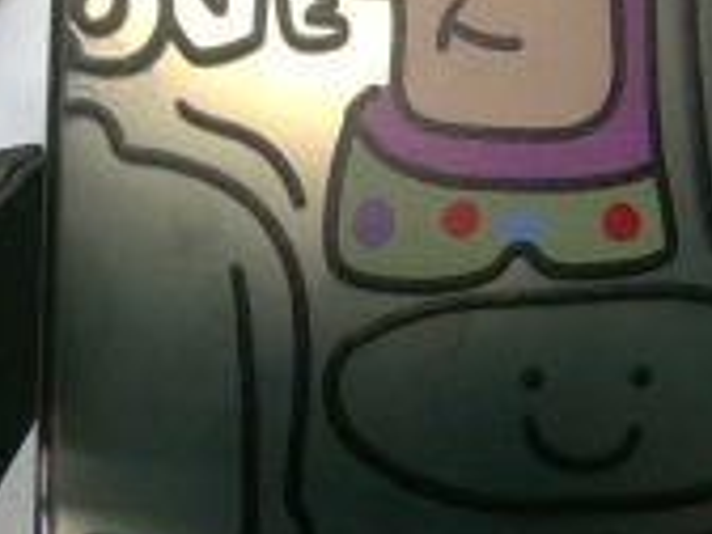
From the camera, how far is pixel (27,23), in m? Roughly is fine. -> Around 0.30 meters.
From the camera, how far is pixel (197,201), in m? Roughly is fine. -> Around 0.09 meters.
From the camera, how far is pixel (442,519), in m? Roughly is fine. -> Around 0.09 meters.
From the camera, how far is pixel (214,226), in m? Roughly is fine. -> Around 0.09 meters.
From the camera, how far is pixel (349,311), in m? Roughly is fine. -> Around 0.09 meters.
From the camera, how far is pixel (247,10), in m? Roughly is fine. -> Around 0.09 meters.
